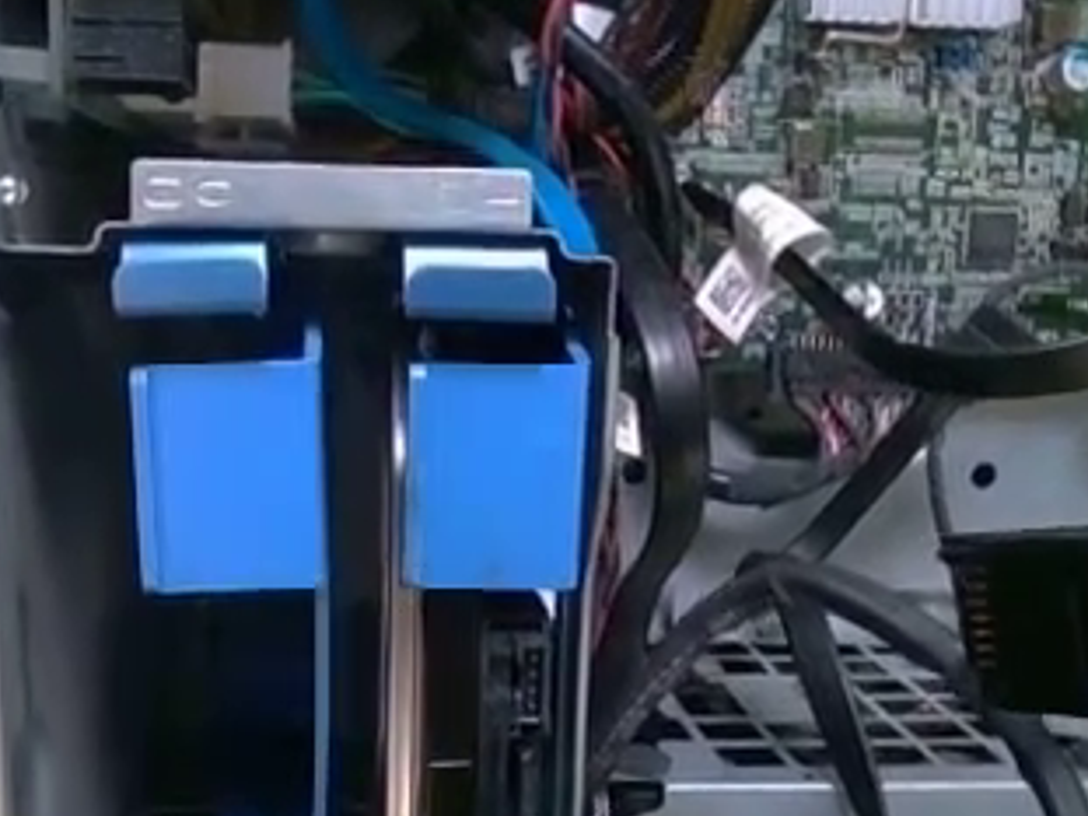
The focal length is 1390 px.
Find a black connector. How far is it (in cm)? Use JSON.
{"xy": [1061, 600], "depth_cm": 10.4}
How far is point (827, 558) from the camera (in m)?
0.32
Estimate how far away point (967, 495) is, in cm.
31.9
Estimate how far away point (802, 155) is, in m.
0.29
